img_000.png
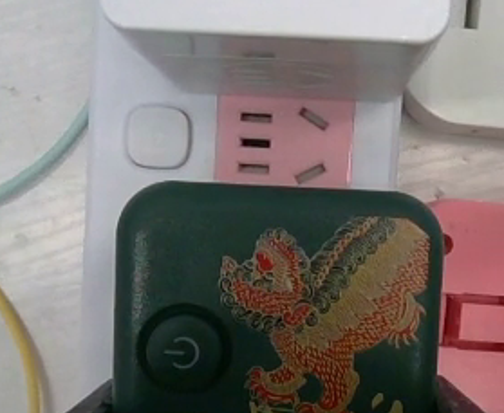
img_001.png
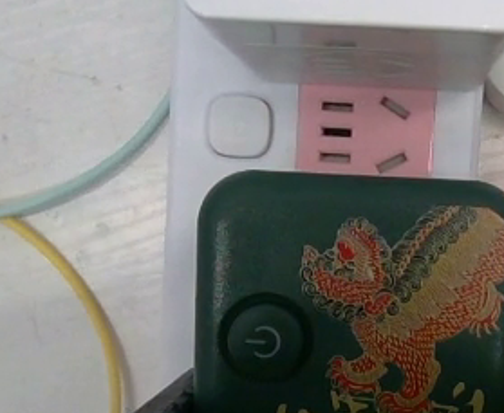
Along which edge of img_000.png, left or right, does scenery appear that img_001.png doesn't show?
Right

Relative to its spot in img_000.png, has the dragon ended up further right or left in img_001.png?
Right

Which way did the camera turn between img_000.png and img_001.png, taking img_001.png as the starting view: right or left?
Right

